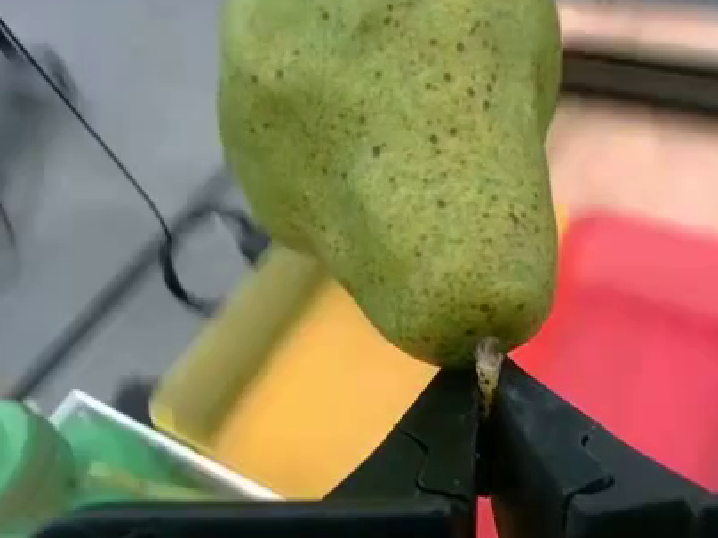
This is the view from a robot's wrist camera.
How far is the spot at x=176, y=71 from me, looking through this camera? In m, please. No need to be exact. roughly 2.53 metres
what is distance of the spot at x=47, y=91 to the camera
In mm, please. roughly 2680 millimetres
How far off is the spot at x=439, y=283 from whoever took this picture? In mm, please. roughly 93 millimetres
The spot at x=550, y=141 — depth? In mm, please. roughly 515 millimetres
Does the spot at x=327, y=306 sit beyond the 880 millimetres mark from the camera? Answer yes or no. no
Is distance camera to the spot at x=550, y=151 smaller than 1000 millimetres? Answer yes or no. yes
